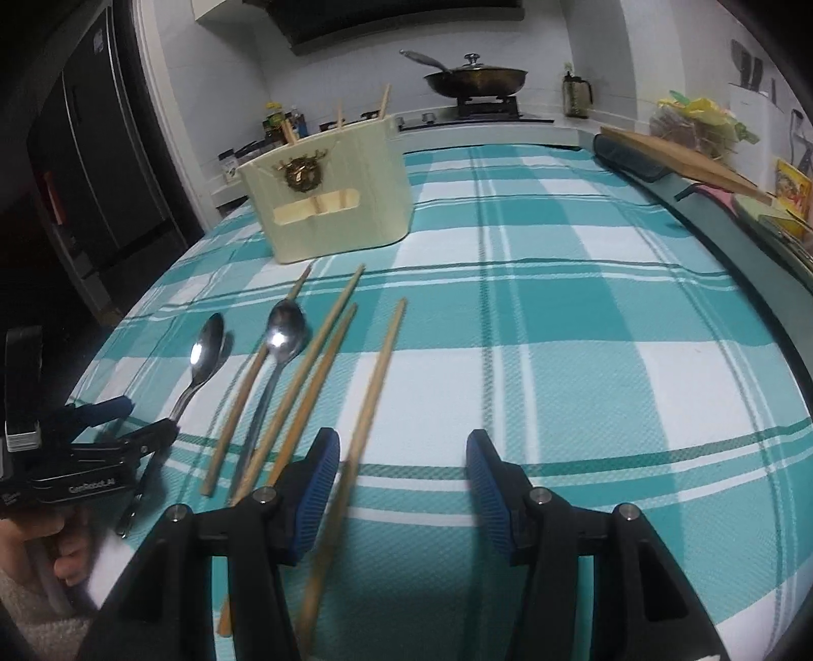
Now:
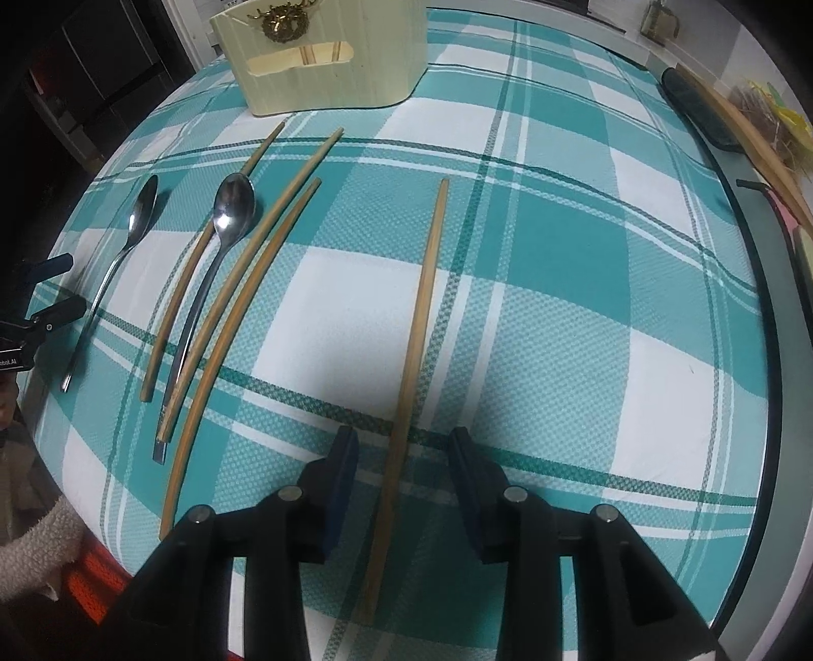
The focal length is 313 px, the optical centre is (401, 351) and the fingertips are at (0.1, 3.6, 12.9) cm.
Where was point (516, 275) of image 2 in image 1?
[534, 336]
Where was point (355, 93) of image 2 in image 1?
[365, 235]
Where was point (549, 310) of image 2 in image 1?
[567, 351]
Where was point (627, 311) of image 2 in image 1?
[627, 331]
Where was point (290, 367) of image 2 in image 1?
[361, 445]
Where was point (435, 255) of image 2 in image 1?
[467, 339]
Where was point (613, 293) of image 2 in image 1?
[611, 323]
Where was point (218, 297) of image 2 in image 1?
[283, 401]
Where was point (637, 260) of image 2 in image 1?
[621, 294]
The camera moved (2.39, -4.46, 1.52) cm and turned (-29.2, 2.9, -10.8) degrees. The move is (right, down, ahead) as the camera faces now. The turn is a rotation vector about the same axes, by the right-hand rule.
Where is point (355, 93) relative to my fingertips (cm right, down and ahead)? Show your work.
Same point in image 1: (365, 235)
Lens distortion: too large to triangulate
Estimated depth ≈ 18.2 cm
Right of the camera ≈ -3.6 cm
Down from the camera ≈ -20.3 cm
Offset = (right, down, depth) - fingertips = (-3.6, -20.3, 18.2) - (0.1, 3.6, 12.9) = (-3.7, -23.9, 5.3) cm
Between the fingers? no
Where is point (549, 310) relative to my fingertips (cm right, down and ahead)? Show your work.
Same point in image 1: (567, 351)
Lens distortion: too large to triangulate
Estimated depth ≈ 13.8 cm
Right of the camera ≈ 7.1 cm
Down from the camera ≈ -2.0 cm
Offset = (right, down, depth) - fingertips = (7.1, -2.0, 13.8) - (0.1, 3.6, 12.9) = (7.0, -5.6, 0.9) cm
Between the fingers? no
